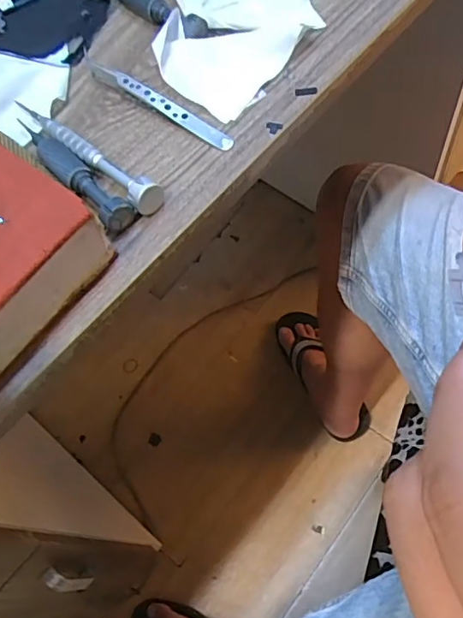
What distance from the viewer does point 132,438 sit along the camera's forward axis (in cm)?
101.2

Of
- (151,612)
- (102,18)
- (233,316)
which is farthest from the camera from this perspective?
(233,316)

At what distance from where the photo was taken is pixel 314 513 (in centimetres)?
90.8

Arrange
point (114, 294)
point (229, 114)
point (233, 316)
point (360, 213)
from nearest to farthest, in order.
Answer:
point (114, 294), point (229, 114), point (360, 213), point (233, 316)

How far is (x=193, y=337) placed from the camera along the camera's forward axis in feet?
3.647

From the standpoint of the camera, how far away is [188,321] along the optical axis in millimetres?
1126

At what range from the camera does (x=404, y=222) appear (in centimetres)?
48.9

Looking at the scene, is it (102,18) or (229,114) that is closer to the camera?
(229,114)

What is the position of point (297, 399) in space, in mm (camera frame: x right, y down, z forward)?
(130, 179, 1025)

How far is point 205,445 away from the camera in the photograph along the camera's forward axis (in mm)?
1008

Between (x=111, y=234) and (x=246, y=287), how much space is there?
0.862 metres

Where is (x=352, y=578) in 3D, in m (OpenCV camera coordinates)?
(0.205, 0.458, 0.857)

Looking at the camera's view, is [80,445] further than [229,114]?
Yes

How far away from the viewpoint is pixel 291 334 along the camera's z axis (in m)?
1.026

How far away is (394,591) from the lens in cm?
37.3

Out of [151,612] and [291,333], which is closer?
[151,612]

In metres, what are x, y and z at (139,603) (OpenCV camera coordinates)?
(-0.155, 0.499, 0.865)

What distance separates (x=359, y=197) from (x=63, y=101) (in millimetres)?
294

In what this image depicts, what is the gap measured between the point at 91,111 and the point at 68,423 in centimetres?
79.3

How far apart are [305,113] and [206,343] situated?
81.1cm

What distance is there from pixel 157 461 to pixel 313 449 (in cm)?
29.7

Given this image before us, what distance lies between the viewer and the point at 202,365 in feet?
3.561

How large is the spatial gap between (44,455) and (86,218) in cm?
81.8
